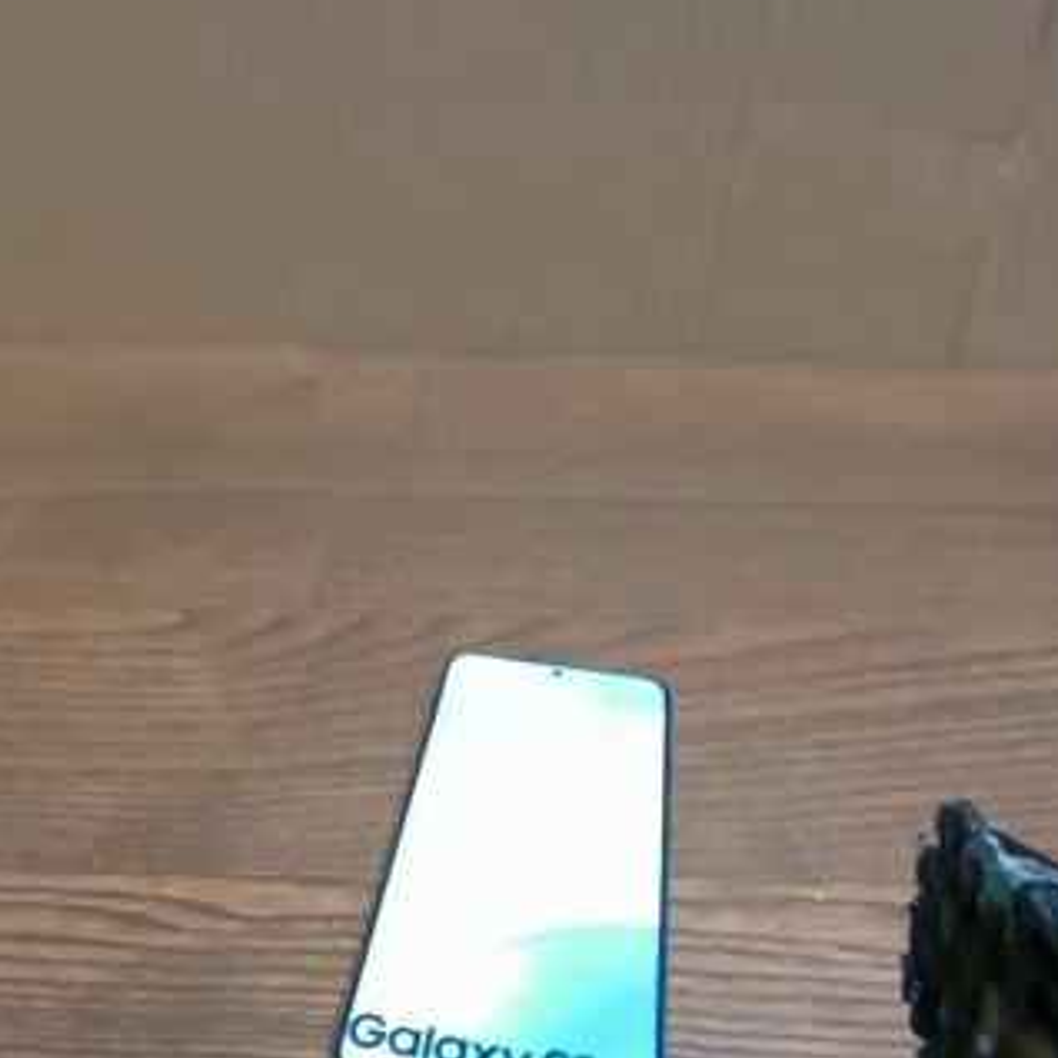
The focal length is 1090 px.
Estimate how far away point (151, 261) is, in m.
0.60
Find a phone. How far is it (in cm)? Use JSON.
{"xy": [504, 999], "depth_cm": 25.8}
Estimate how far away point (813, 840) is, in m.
0.32
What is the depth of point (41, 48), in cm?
54.7
